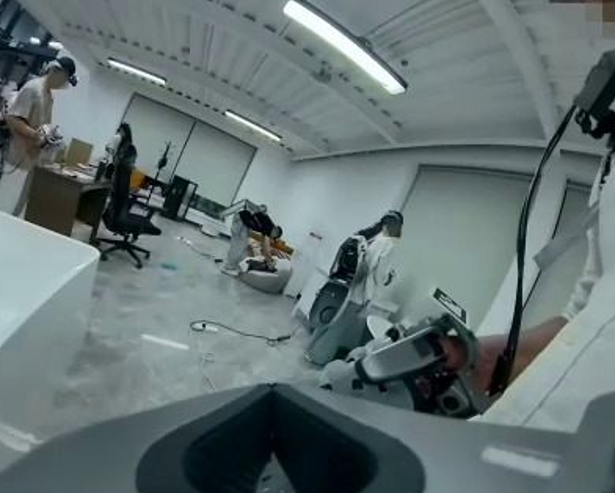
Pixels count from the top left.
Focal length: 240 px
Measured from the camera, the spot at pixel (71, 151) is 370 cm away.
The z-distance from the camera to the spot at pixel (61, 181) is 123 cm.
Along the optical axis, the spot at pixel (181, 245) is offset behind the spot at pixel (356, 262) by 167 cm.
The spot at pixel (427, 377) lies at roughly 22 cm from the camera.
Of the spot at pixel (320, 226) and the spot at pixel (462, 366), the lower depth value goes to the spot at pixel (462, 366).
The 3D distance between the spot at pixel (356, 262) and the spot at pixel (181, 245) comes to 303 cm.
